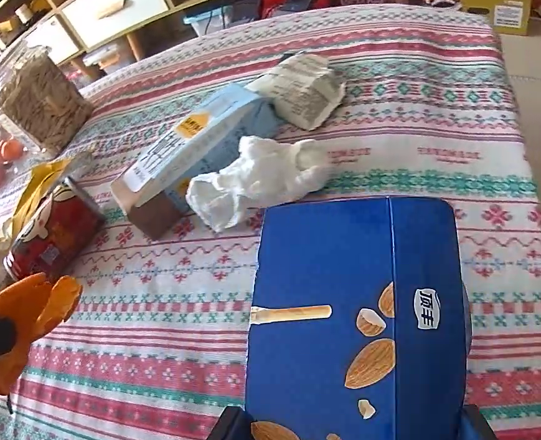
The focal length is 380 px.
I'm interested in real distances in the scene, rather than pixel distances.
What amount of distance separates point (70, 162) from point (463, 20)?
402mm

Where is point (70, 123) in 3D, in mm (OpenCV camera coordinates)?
(-245, -128, 415)

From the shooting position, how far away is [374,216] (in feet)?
0.41

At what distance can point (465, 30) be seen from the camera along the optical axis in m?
0.31

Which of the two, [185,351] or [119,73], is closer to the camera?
[185,351]

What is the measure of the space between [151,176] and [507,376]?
236mm

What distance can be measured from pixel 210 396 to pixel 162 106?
29.0 centimetres

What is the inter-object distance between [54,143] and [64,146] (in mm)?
14

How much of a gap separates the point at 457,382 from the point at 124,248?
243mm

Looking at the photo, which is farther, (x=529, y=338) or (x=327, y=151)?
(x=327, y=151)

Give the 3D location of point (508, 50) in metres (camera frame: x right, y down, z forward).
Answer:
(0.533, -0.456, 0.747)

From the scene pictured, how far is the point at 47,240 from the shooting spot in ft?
0.86

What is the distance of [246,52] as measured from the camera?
37.6 cm

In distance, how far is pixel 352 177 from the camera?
0.753 ft

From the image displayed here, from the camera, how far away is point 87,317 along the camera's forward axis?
9.90 inches

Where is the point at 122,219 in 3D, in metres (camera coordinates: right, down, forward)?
(-0.118, -0.006, 0.294)

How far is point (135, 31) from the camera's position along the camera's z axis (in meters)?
1.16

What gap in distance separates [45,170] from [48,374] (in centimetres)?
22.0

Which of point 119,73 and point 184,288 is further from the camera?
point 119,73

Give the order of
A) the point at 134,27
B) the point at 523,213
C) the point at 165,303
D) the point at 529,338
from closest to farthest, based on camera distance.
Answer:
the point at 529,338 < the point at 523,213 < the point at 165,303 < the point at 134,27

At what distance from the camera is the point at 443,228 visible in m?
0.12

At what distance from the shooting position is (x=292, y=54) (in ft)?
1.03

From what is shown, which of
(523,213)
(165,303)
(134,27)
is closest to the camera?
(523,213)
